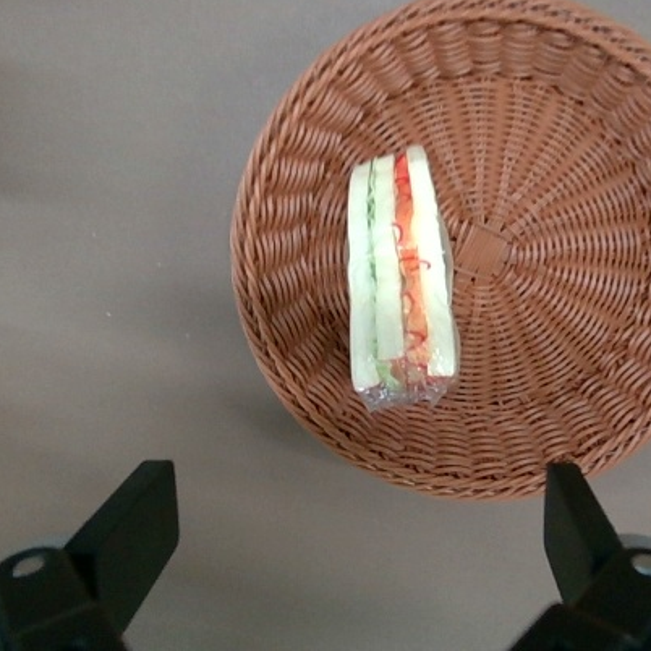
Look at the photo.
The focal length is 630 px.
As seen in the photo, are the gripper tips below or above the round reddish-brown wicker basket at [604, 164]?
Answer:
below
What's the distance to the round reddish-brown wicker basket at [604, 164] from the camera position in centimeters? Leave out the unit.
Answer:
39.1
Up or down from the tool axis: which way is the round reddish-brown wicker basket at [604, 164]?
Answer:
up
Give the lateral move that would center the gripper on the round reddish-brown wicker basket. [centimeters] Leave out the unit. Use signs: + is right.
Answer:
13.3
